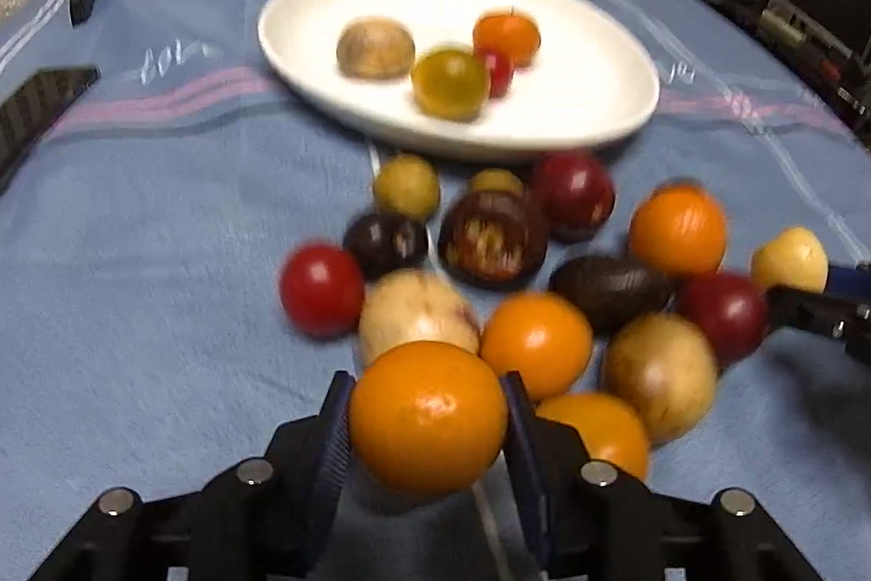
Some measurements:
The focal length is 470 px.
Is the red fruit @ column 319, row 278 or is the cherry tomato @ column 499, row 66 the farther one from the camera?
Answer:
the cherry tomato
will need to grip the red fruit @ column 319, row 278, how wide is it
Answer:
2.8 centimetres
Tell me how far into the scene the white plate sits, measured from the camera.
Answer:
28.6 centimetres
